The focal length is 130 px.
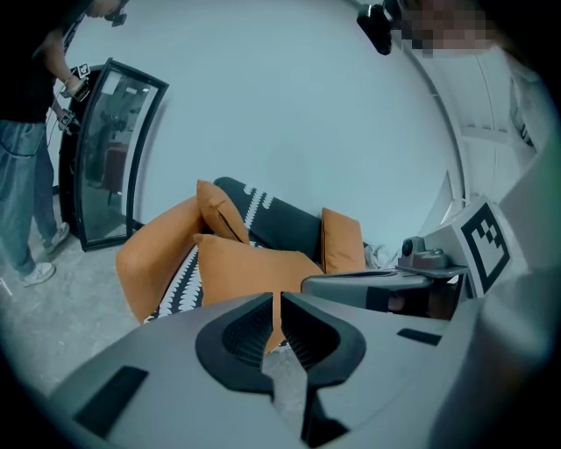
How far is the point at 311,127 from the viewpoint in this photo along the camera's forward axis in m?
0.720

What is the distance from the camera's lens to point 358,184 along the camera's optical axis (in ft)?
3.066

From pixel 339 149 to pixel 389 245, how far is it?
129.6 cm

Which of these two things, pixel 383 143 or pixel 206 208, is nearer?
pixel 206 208

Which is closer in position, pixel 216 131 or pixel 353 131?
pixel 216 131

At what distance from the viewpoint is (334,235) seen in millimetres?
831

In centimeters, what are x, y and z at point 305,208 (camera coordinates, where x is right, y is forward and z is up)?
(17.1, 92.9, 11.9)

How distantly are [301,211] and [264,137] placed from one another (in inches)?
21.00

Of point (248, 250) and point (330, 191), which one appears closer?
point (248, 250)

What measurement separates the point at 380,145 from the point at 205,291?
138.8 cm

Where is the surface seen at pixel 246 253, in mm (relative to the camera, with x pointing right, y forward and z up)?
(-99, 367, -83)

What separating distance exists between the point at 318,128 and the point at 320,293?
0.944m

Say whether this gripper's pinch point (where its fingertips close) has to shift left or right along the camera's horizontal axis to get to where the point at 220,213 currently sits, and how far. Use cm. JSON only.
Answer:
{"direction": "left", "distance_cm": 21.8}

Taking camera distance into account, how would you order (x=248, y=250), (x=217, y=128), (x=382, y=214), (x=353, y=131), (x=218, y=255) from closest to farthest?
(x=218, y=255), (x=248, y=250), (x=217, y=128), (x=353, y=131), (x=382, y=214)

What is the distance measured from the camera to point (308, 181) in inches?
33.72

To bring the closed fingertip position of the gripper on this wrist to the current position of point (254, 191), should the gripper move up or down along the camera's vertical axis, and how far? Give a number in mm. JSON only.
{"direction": "up", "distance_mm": 255}

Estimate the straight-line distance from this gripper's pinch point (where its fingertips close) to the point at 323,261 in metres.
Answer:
0.781

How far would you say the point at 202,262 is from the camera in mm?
311

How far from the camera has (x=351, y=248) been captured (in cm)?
83.5

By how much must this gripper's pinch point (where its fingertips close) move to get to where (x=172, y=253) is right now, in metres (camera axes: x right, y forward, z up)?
(-0.312, 0.196, -0.025)

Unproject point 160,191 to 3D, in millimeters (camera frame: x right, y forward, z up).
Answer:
(-794, 685, 220)

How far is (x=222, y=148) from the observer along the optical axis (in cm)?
67.9

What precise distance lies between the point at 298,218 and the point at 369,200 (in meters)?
0.676

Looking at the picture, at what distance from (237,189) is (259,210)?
0.558 ft

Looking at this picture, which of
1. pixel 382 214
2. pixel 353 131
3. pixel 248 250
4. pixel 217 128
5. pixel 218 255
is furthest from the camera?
pixel 382 214

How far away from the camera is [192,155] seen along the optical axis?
2.150ft

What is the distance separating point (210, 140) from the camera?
0.647 m
